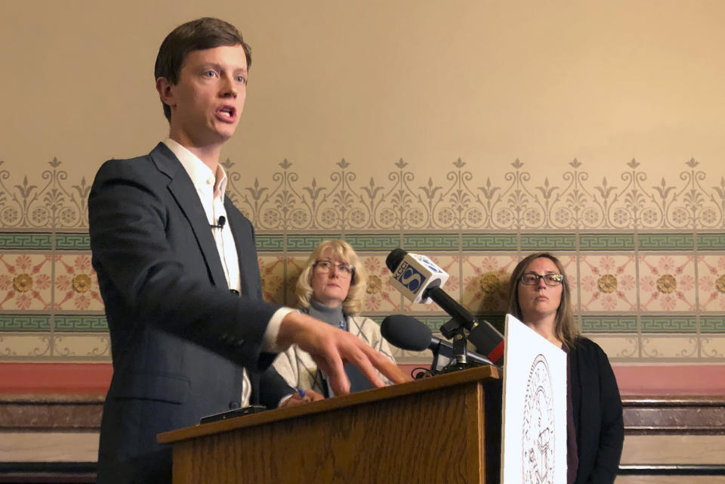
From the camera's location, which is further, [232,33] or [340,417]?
[232,33]

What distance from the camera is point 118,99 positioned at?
4352 mm

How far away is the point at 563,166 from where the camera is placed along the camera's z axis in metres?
4.39

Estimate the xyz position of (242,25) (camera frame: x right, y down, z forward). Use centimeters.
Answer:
(-59, -107, 443)

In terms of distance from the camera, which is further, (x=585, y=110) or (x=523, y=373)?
(x=585, y=110)

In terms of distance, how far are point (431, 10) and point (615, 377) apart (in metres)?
1.99

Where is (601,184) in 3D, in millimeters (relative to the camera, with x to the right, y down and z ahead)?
(1166, -282, 4383)

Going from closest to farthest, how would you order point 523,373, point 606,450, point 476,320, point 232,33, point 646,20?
point 523,373, point 476,320, point 232,33, point 606,450, point 646,20

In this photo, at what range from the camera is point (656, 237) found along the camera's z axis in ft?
14.3

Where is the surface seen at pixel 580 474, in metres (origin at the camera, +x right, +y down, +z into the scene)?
(0.92, 0.99, 3.81)

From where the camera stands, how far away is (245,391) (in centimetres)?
183

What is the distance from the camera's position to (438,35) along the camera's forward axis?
4.48 meters

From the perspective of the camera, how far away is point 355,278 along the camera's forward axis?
4156mm

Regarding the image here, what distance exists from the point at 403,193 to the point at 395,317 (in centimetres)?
283

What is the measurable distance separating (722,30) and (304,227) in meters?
2.33

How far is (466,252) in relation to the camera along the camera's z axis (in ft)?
14.1

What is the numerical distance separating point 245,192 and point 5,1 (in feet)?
5.05

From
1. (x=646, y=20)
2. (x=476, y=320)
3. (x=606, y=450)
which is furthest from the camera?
(x=646, y=20)

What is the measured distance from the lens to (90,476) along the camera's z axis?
3.83m

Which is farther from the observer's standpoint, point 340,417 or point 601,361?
point 601,361

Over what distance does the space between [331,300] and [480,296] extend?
73 centimetres

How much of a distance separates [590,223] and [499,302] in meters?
0.60

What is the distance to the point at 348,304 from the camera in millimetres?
4145
